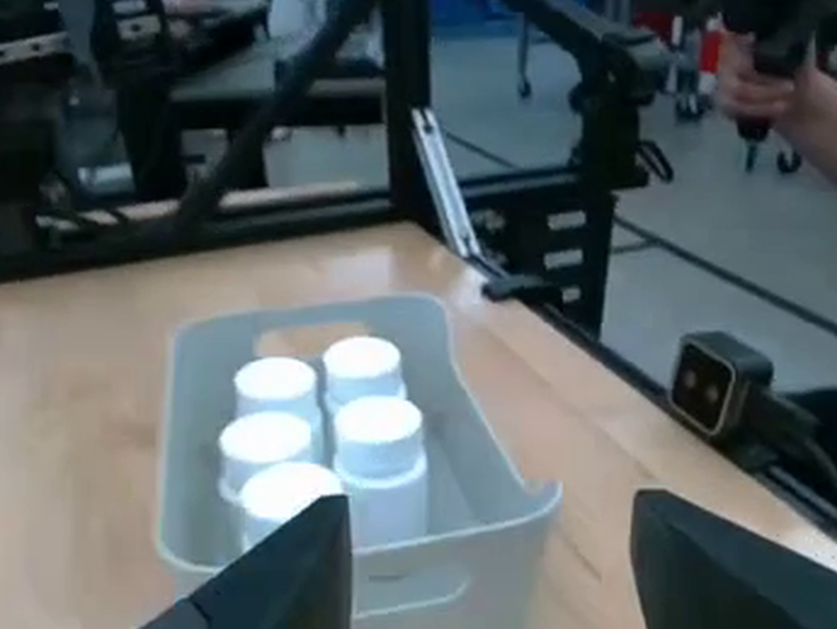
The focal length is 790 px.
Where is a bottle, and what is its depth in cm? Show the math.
Pixel: (280, 491)
Edges: (244, 517), (325, 468)
Apparent span = sqrt((325 - 244)^2 + (517 - 468)^2) = 95 px
Actual span: about 3.4 cm
Depth = focal length * actual span / apparent span = 790 * 3.4 / 95 = 28.3 cm
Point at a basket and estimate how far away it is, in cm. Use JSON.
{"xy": [442, 586], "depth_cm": 26.5}
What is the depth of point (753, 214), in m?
3.219
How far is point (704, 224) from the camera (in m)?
3.142
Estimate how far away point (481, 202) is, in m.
0.823
